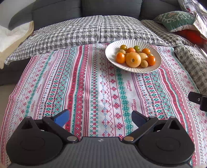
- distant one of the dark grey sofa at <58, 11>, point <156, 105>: The dark grey sofa at <58, 11>.
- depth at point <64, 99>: 261mm.
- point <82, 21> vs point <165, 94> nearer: Point <165, 94>.
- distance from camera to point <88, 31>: 419mm.
